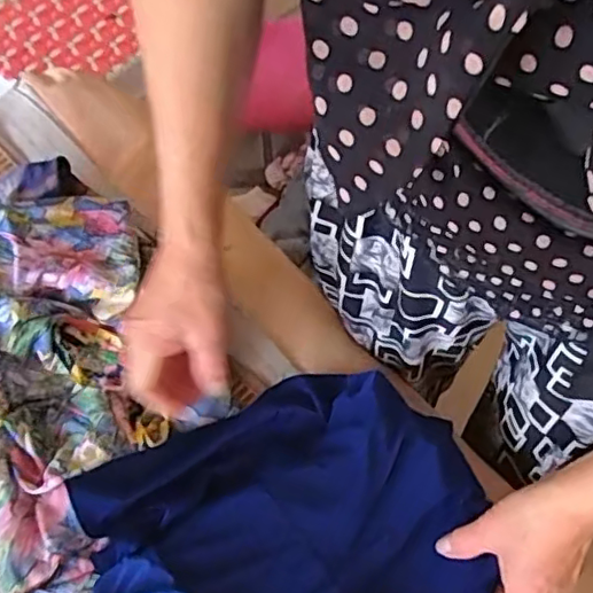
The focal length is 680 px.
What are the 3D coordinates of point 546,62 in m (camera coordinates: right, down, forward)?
(0.072, -0.066, 0.203)

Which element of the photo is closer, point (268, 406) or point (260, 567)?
point (260, 567)

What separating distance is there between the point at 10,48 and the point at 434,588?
3.097 ft

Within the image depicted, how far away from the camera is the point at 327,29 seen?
0.23 m

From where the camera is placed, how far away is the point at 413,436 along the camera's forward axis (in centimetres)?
49.2

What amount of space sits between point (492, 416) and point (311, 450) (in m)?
0.18

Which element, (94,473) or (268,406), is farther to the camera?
(268,406)

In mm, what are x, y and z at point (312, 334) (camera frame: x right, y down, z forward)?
(14, 36, 592)

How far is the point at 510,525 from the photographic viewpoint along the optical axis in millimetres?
404

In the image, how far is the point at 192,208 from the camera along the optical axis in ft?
1.35

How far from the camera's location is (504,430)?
555 millimetres

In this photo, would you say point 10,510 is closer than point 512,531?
No

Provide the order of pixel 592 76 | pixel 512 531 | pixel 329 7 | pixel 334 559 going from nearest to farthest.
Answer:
pixel 592 76, pixel 329 7, pixel 512 531, pixel 334 559

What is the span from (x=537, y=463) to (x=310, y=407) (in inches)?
7.14

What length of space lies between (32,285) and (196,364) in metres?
0.17

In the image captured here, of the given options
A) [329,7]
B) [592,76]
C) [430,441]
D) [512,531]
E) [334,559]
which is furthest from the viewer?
[430,441]

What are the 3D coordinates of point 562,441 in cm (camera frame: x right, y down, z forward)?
(18.9, 10.4, 47.4)

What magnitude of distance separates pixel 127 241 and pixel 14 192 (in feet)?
0.34

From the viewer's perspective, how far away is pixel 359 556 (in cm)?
45.1

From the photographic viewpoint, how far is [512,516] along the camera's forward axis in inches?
15.90

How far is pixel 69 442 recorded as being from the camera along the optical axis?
49.5 centimetres

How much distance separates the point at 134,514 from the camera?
45.7 cm

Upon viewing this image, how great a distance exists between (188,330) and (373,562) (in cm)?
20.3
